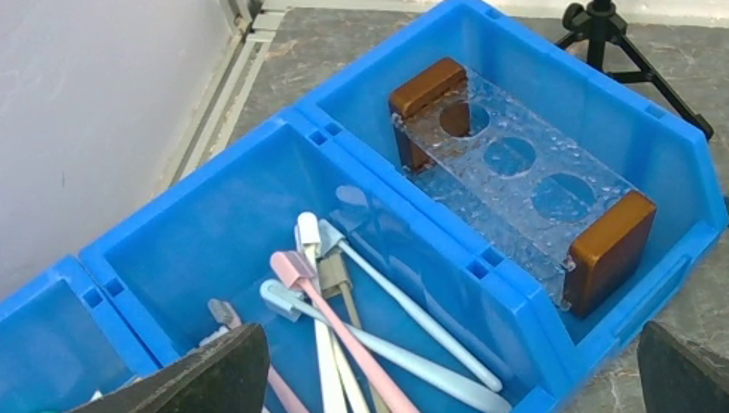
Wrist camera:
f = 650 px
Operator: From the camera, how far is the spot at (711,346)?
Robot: around 15.2 inches
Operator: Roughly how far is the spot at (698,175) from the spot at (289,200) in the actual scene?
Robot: around 10.4 inches
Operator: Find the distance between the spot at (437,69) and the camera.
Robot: around 18.2 inches
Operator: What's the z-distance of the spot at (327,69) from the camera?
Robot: around 23.9 inches
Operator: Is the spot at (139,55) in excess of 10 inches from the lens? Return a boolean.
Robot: true
